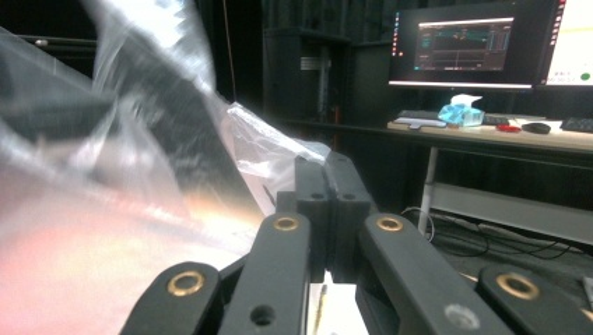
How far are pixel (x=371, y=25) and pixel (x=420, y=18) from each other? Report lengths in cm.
57 centimeters.
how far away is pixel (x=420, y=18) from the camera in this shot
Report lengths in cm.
141 centimeters.
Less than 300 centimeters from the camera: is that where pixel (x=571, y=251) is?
Yes.
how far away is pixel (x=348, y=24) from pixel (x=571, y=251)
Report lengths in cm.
185 centimeters.
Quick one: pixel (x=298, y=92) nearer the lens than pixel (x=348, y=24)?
Yes.
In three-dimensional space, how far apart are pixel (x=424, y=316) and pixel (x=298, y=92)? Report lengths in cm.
160 centimeters.
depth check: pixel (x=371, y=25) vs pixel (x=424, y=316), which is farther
Pixel (x=371, y=25).
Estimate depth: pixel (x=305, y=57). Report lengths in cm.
189 centimeters.
